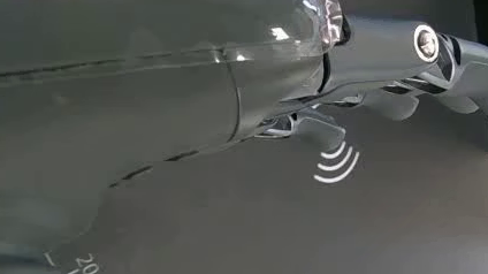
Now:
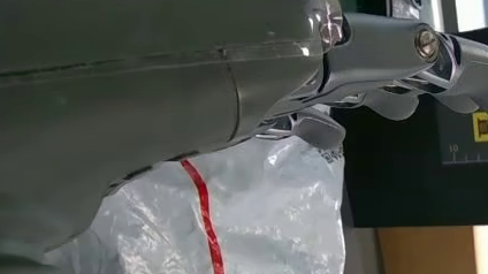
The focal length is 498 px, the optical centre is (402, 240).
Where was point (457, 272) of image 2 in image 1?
out of view
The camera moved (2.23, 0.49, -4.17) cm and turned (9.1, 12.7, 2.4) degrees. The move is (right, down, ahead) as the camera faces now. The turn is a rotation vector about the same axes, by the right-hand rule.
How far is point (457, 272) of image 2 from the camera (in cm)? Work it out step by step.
Same point in image 1: out of view, so can't triangulate
Depth ≈ 50.5 cm
